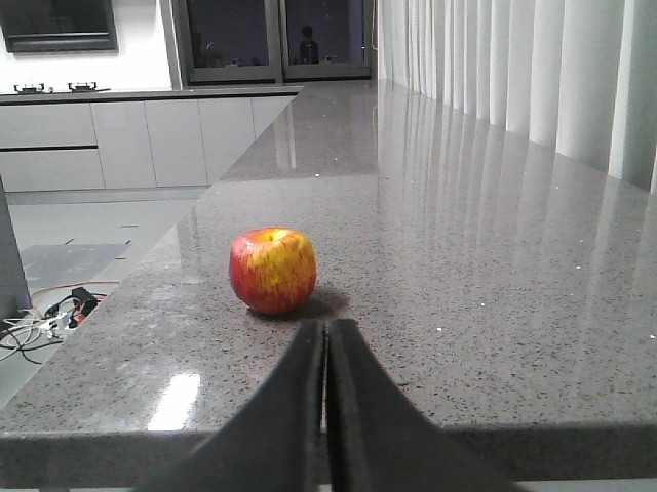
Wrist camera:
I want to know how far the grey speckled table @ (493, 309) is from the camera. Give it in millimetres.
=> The grey speckled table @ (493, 309) sits about 414 millimetres away.
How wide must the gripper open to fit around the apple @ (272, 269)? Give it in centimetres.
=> 7.0 centimetres, roughly.
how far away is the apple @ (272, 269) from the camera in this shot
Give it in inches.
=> The apple @ (272, 269) sits about 15.4 inches away.
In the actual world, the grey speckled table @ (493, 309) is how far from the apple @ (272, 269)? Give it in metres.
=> ~0.182 metres
